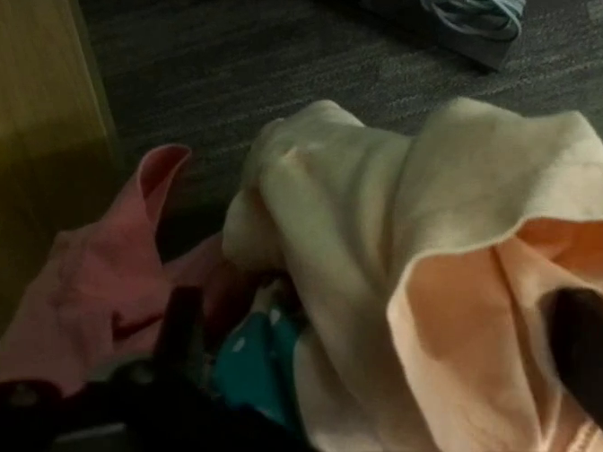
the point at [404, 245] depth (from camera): 0.165 metres
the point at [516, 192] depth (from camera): 0.157 metres
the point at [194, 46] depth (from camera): 1.313 metres
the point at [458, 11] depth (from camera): 0.758 metres
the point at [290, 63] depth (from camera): 1.304 metres
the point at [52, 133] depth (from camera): 0.553 metres
